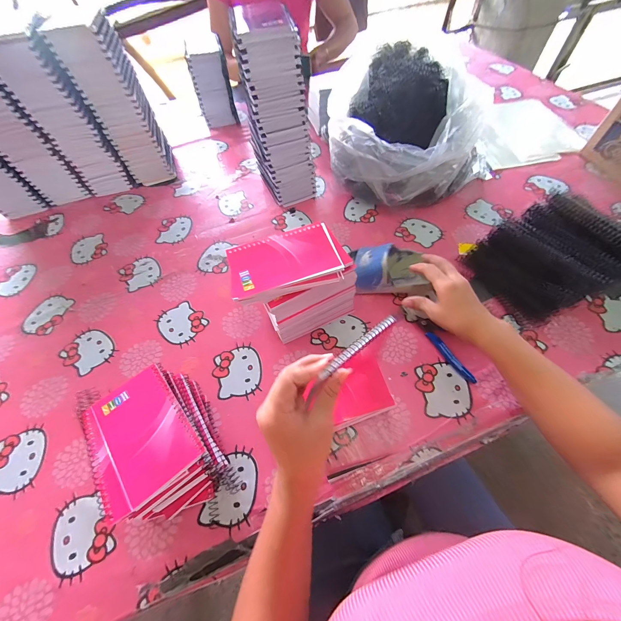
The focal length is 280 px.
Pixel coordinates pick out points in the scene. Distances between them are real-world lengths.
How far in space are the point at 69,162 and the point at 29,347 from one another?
1.347 feet

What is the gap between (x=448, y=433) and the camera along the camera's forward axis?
372mm

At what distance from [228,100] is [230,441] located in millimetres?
867

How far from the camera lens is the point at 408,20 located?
60.32 inches

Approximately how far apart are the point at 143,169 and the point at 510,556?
0.889 metres

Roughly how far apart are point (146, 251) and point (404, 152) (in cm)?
53.4

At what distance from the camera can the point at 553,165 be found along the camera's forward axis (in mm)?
647

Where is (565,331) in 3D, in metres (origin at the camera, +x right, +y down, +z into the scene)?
(0.390, 0.033, 0.431)

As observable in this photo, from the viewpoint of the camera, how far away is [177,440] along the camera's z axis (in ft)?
1.001

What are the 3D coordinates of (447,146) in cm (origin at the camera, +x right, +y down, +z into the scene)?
(23.4, -27.9, 47.8)

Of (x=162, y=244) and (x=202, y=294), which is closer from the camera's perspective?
(x=202, y=294)

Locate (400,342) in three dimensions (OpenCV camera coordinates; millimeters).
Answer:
(142, 51, 445)

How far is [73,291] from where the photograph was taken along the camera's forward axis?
53.4cm

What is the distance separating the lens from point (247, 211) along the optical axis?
2.066ft

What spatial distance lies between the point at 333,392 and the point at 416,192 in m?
0.461

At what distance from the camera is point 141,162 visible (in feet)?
2.188

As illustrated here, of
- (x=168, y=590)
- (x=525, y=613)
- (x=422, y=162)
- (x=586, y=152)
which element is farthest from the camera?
(x=586, y=152)

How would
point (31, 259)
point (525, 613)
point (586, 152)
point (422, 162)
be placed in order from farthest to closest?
point (586, 152) → point (31, 259) → point (422, 162) → point (525, 613)

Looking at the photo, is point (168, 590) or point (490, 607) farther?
point (168, 590)

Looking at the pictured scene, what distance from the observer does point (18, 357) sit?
47.4cm

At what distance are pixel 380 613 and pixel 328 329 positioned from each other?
327 mm

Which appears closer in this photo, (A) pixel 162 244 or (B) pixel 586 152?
(A) pixel 162 244

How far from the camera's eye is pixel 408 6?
1489 mm
